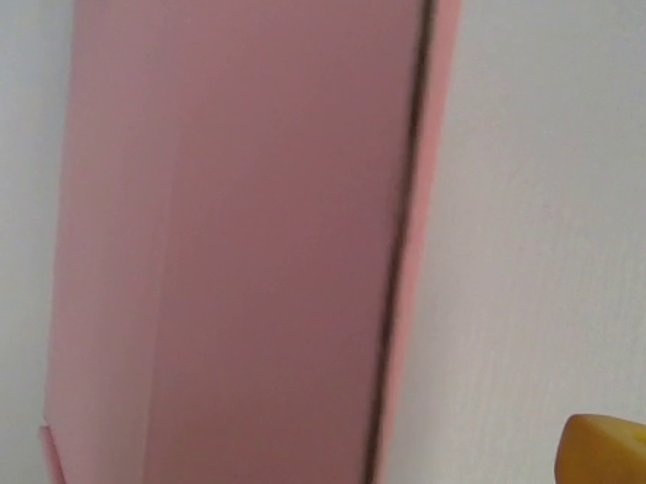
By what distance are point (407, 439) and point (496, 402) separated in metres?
0.035

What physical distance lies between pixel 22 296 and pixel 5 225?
1.67 inches

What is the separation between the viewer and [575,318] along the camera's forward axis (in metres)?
0.208

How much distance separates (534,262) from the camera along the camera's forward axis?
0.216 m

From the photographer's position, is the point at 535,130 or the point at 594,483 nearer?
the point at 594,483

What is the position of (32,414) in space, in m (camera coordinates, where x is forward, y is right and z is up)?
(0.266, -0.140, -0.083)

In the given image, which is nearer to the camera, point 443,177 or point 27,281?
point 443,177

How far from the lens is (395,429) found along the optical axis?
21.7 centimetres

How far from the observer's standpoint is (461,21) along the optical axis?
0.789 ft

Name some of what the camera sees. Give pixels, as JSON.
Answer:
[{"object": "box", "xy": [249, 243]}]

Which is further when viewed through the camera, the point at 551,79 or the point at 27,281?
the point at 27,281

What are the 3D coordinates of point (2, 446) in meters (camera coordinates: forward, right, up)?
(0.267, -0.156, -0.100)

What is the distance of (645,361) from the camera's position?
20.0 cm

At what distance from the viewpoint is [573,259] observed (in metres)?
0.212

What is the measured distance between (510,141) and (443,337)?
79 millimetres

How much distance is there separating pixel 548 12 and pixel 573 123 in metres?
0.048

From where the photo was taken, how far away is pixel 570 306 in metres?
0.210

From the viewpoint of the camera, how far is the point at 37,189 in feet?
0.964
